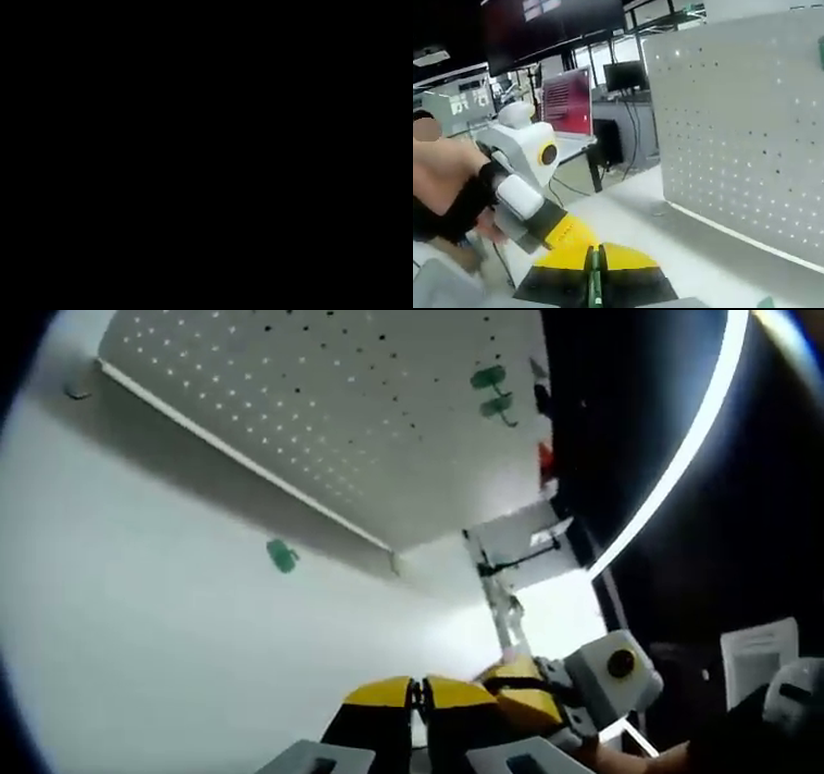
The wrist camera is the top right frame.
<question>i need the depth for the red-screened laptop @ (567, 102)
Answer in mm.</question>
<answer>Depth: 801 millimeters.</answer>
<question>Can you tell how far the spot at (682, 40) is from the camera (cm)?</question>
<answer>Roughly 34.7 centimeters.</answer>
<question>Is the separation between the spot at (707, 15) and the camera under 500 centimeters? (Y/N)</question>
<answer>Y.</answer>
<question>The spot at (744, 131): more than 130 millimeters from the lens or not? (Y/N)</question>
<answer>Y.</answer>
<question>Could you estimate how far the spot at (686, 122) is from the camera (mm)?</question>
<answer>Depth: 414 millimeters.</answer>
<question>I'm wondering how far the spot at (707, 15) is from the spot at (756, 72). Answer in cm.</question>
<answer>Around 270.9 centimeters, point to point.</answer>
